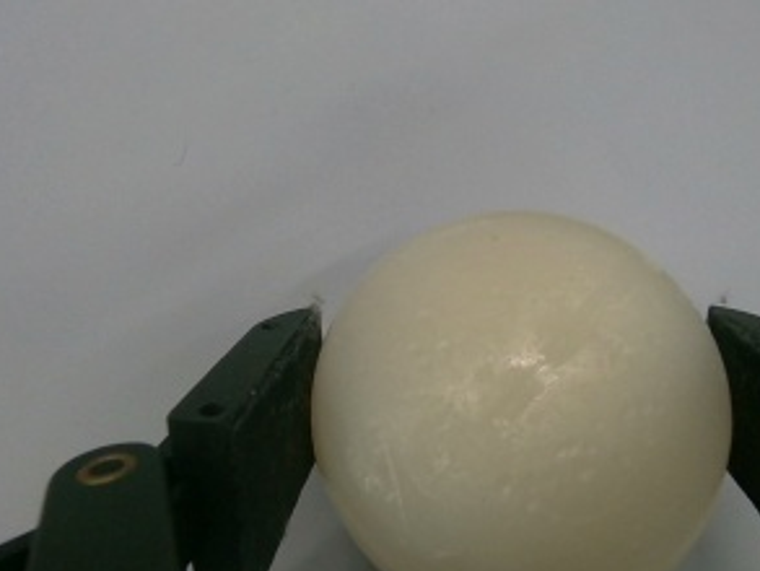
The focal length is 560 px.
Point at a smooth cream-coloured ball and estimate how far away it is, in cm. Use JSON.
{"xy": [522, 398], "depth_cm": 7.2}
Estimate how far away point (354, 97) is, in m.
0.151
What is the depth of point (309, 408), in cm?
8.7
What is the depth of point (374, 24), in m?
0.163
